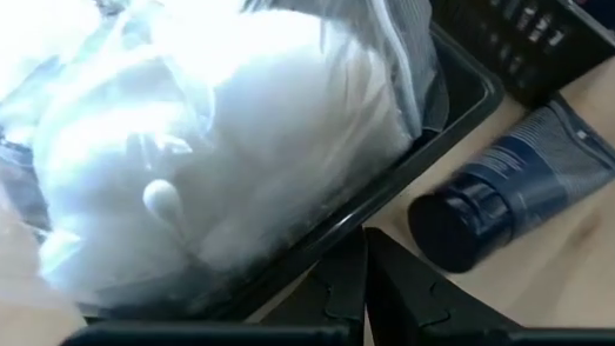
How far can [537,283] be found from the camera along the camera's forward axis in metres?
0.133

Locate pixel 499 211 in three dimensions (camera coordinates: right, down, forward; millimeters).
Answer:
(61, 12, 117)

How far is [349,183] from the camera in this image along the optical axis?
86 millimetres

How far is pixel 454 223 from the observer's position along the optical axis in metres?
0.115

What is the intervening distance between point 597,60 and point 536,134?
0.100ft

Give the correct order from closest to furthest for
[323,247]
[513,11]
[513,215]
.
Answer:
1. [323,247]
2. [513,215]
3. [513,11]

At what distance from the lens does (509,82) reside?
0.162m

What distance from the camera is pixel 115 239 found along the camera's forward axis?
0.065 meters

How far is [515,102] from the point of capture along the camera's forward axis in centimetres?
16.6

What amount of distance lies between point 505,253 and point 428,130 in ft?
0.240

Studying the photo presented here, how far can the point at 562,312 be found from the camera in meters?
0.129

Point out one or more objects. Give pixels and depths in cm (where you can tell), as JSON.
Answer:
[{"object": "white crinkly packets", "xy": [219, 171]}, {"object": "dark blue tube", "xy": [513, 187], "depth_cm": 12.1}]

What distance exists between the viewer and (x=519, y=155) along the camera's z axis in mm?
129

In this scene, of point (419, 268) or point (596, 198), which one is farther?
point (596, 198)

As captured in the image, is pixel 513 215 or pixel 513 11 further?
pixel 513 11

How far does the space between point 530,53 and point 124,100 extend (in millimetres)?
144

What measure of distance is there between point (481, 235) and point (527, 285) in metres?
0.039

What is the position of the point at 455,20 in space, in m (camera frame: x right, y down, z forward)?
(0.067, -0.068, 0.169)
